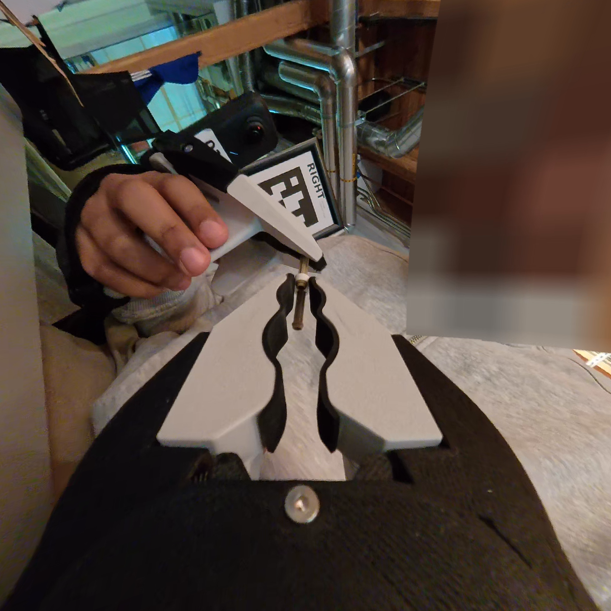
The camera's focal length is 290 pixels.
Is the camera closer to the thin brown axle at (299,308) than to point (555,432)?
yes

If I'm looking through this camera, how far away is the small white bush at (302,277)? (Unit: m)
0.142 m or so.

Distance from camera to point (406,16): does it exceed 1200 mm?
yes

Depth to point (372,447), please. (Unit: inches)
Roughly 2.6 in.

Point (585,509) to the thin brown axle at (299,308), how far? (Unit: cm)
Roughly 22.6 cm.

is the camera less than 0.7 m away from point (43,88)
no

